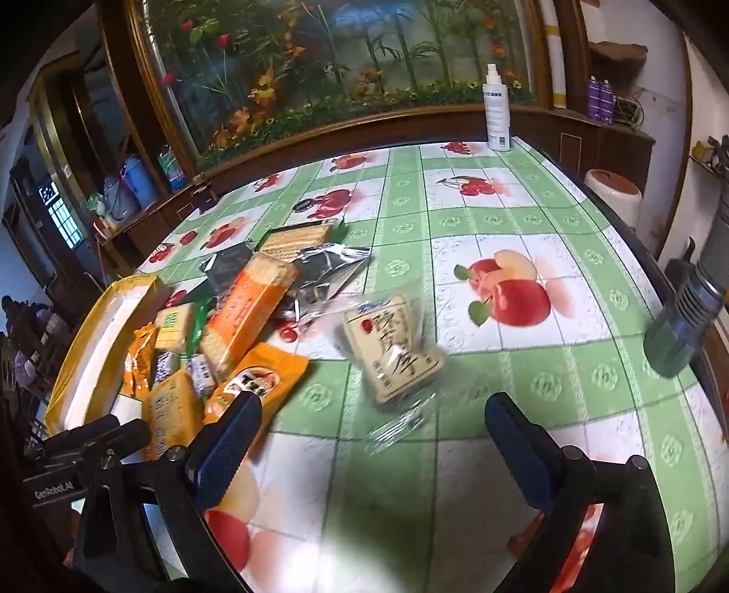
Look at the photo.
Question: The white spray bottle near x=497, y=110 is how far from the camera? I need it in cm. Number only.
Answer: 34.6

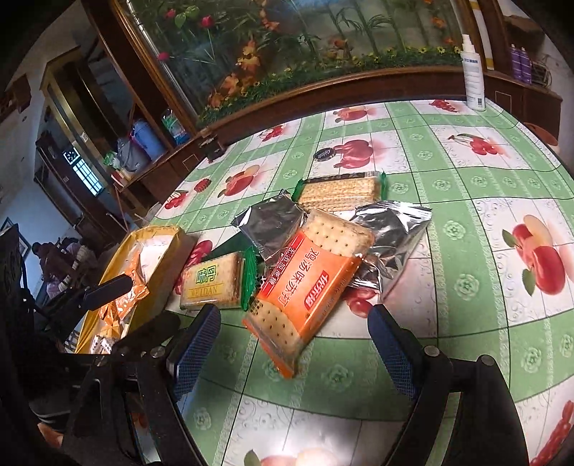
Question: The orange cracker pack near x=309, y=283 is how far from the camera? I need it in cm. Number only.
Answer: 14.7

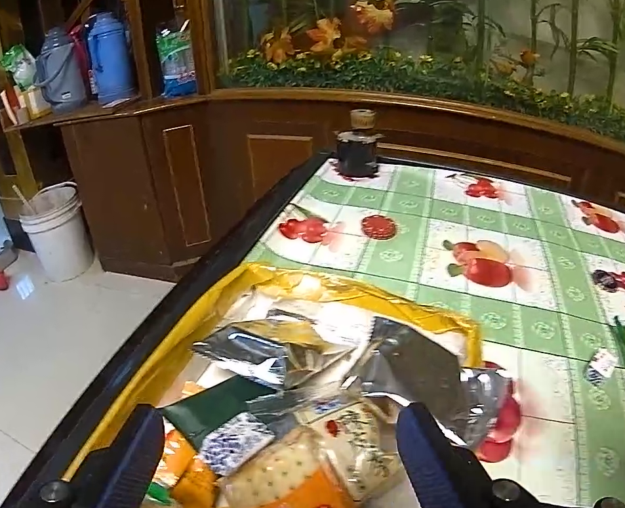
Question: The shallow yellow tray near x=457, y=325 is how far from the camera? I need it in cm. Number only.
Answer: 26.6

